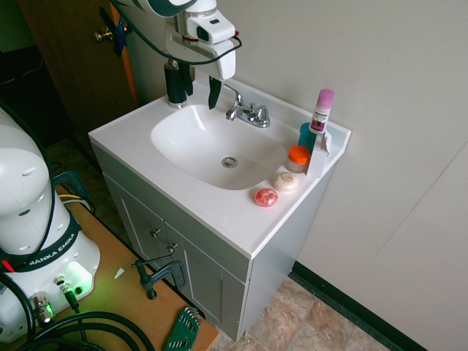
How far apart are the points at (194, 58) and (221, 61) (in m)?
0.089
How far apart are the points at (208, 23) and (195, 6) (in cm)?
3.6
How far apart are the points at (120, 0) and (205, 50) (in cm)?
17.2
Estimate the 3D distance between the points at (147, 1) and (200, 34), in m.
0.118
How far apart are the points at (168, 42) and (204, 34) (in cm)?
15.5
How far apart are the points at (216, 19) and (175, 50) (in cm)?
14.5
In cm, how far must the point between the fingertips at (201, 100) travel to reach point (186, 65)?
8.9
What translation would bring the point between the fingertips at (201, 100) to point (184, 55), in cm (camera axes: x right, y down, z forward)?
-2.9, -8.0, -7.5
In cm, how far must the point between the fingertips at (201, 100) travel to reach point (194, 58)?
11.7
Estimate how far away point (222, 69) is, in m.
0.575
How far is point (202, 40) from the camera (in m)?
0.561
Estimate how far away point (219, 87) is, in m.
0.652
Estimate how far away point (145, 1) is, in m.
0.458
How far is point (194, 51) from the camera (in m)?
0.610
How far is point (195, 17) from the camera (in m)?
0.538
